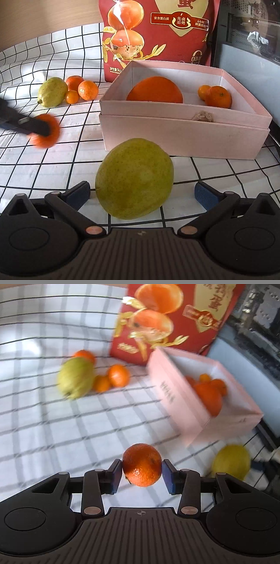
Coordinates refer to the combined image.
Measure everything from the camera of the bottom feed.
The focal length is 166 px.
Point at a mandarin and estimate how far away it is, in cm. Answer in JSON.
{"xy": [141, 465], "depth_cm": 12.9}
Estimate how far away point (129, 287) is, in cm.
23.8
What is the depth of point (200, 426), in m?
0.219
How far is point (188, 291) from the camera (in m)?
0.237
